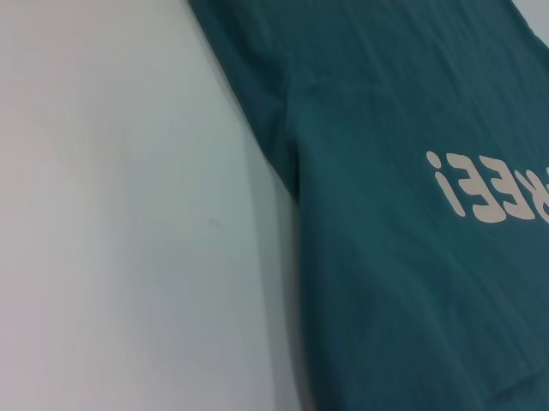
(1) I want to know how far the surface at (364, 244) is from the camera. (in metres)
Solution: 0.249
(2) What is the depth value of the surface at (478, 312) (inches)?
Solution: 11.0
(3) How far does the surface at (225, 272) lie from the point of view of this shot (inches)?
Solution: 8.4
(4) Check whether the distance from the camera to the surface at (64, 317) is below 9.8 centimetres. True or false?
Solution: False
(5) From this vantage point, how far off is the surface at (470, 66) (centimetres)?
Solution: 47.5
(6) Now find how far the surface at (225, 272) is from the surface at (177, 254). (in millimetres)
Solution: 21
